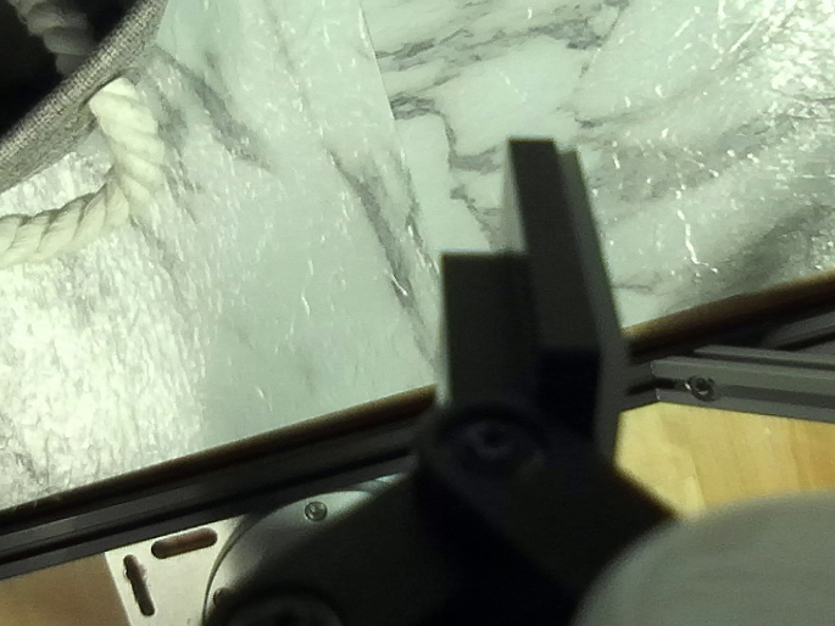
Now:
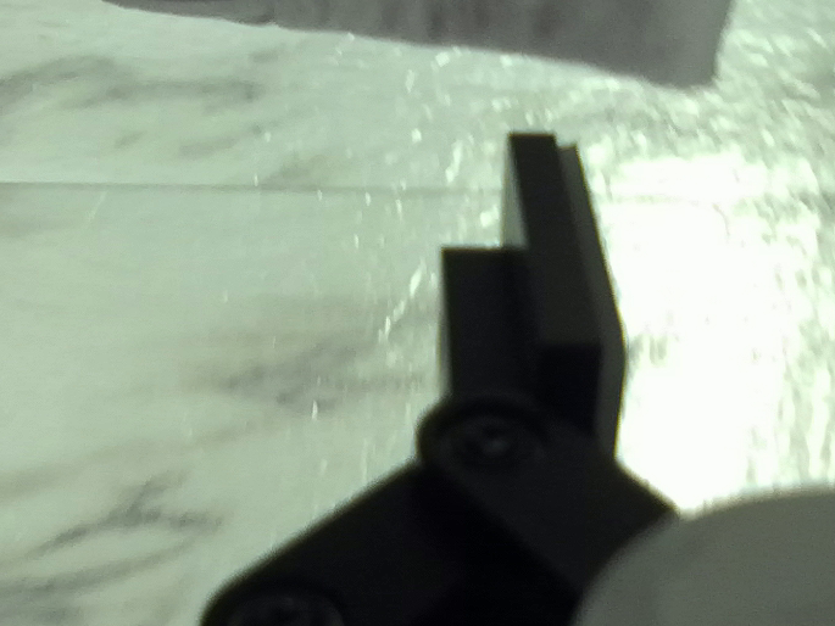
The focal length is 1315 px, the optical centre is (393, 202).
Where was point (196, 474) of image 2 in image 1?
out of view
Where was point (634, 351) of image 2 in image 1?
out of view
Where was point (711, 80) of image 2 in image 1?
out of view
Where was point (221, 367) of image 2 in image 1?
out of view
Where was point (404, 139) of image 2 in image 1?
out of view
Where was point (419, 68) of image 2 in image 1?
out of view
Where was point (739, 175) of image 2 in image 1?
out of view
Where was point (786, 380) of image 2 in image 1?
out of view
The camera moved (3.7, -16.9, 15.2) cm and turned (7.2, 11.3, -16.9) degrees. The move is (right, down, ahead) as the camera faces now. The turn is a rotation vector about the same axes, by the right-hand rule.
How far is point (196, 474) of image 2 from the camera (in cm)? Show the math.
Same point in image 1: out of view, so can't triangulate
Depth ≈ 35.7 cm
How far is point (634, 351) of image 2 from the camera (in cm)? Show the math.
Same point in image 1: out of view, so can't triangulate
Depth ≈ 37.5 cm
